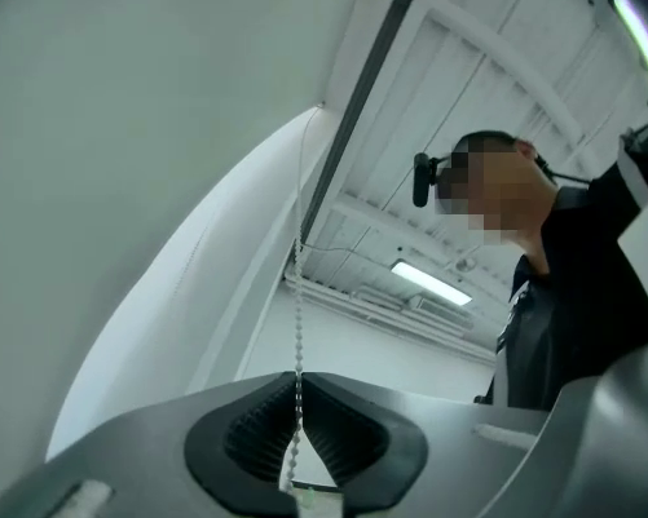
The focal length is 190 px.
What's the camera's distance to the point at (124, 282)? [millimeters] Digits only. 185
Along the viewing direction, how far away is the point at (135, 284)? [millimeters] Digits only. 205
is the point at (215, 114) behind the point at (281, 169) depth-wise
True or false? False
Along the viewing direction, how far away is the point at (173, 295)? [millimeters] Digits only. 227
